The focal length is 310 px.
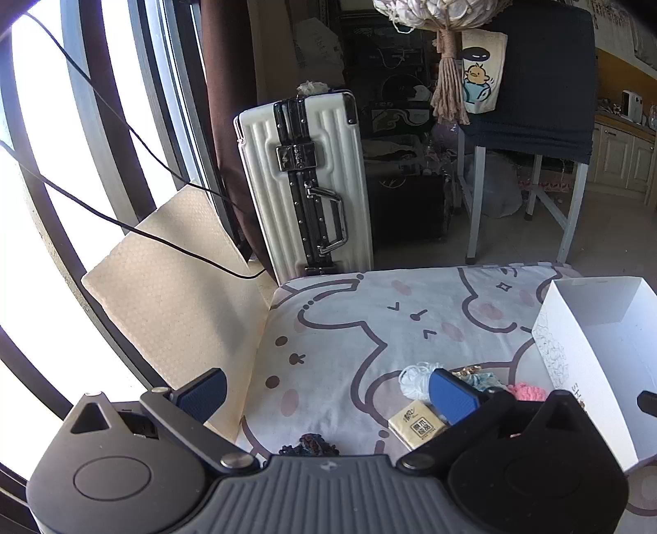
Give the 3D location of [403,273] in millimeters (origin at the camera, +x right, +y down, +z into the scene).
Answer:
(144, -38, 580)

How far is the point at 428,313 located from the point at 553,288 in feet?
0.712

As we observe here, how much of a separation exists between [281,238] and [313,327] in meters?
0.174

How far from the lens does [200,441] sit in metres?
0.066

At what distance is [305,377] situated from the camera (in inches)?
17.07

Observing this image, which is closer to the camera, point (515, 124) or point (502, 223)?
point (515, 124)

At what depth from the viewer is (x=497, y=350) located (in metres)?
0.419

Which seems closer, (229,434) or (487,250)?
(229,434)

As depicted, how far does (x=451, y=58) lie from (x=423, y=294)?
487 millimetres

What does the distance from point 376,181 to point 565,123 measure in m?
0.578

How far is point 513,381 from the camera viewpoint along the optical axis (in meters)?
0.371

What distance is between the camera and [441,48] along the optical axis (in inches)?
17.20

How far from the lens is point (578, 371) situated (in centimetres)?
30.5

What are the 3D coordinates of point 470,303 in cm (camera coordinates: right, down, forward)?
(25.1, 1.9, 50.3)

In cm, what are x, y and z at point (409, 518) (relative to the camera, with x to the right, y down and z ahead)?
(1.5, 4.1, 4.3)

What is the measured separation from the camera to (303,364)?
453mm

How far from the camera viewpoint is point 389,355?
0.443 m

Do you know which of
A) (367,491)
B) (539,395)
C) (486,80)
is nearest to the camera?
(367,491)

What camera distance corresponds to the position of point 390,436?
0.346 metres

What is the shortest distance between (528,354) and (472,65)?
565 mm

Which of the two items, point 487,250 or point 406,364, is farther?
point 487,250

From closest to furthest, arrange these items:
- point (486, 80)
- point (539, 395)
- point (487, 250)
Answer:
point (539, 395) < point (486, 80) < point (487, 250)

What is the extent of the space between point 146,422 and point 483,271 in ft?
2.010
